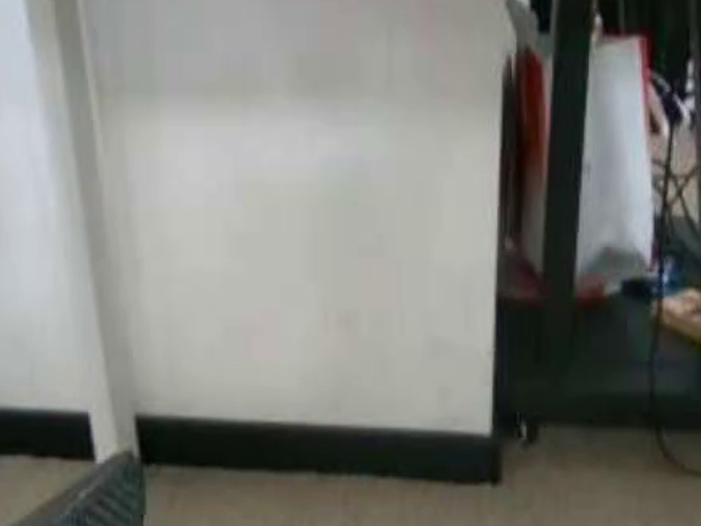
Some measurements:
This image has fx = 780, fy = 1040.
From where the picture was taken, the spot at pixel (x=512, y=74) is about 44 inches away.
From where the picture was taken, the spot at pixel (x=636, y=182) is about 41 inches away.
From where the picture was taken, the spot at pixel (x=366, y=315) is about 35 inches away.
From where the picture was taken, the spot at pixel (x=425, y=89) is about 33 inches away.
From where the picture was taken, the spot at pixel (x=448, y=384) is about 36 inches away.
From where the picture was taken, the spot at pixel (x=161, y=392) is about 38 inches away.
